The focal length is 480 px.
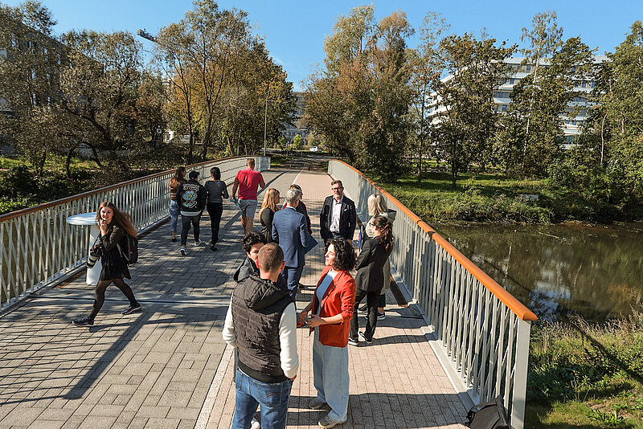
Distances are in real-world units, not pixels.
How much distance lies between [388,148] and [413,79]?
21.8ft

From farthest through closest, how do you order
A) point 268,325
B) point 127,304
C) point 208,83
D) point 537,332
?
point 208,83 > point 537,332 > point 127,304 > point 268,325

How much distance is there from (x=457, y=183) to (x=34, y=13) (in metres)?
31.1

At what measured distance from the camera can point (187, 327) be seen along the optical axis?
589 centimetres

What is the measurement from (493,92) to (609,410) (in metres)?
33.6

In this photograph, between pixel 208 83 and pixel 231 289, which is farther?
pixel 208 83

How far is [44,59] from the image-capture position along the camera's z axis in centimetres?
2661

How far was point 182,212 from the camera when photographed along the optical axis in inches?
372

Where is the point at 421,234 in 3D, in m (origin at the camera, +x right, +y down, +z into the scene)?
(1.46, 0.30, 6.93)

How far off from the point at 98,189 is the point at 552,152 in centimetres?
3209

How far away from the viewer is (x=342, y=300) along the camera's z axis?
3.74 meters

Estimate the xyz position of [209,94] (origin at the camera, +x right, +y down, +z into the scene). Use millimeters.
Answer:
(-8836, -9469, 37531)

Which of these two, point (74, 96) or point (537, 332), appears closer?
point (537, 332)

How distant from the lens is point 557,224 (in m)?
28.3

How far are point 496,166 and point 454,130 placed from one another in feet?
11.9

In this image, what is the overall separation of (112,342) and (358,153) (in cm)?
2841

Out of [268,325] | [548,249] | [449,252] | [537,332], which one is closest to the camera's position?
[268,325]

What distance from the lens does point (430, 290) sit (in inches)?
250

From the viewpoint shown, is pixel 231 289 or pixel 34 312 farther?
pixel 231 289

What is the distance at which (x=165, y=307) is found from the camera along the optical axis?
21.4 ft

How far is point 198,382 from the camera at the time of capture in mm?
4566

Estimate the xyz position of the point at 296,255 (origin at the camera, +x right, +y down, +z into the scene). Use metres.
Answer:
(-0.30, 0.50, 5.76)

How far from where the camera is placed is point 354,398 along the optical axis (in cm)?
437
